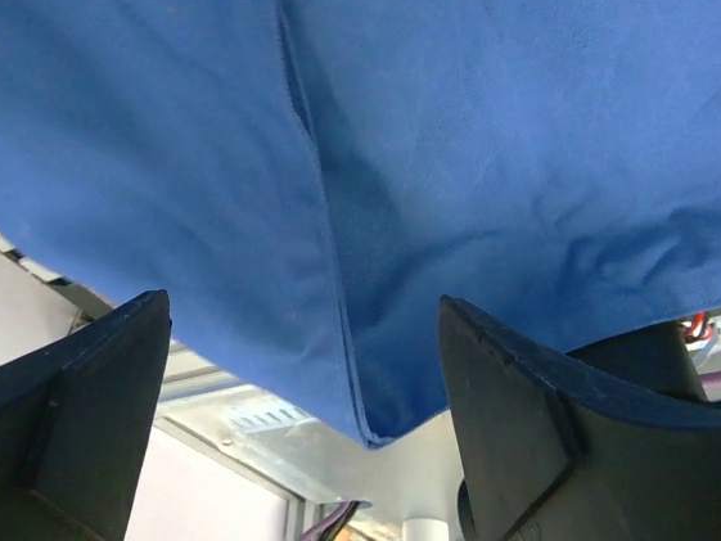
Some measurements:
Which direction and how far sideways to align the fingertips with the blue cloth seen at x=324, y=124? [cm]
Should be 0.7 centimetres to the right.
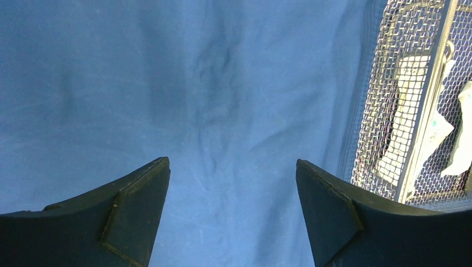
Which direction and how far sideways to align the fingertips with the blue cloth seen at x=209, y=83? [cm]
Should be 1.9 centimetres to the left.
